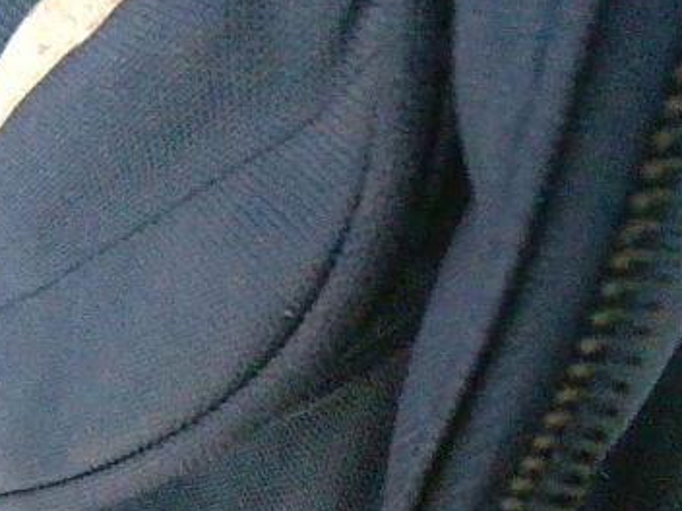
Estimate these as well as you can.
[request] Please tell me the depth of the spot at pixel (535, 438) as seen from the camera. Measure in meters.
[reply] Roughly 0.064 meters.
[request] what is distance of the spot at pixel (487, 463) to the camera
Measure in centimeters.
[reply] 6.5 centimeters from the camera.
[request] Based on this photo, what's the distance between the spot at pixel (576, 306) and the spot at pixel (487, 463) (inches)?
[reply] The distance is about 0.6 inches.
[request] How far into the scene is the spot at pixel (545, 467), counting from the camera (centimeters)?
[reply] It's roughly 6.4 centimeters from the lens.
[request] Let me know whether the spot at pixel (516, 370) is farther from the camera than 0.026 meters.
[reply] Yep
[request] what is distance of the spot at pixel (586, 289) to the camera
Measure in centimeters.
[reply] Roughly 6.3 centimeters.
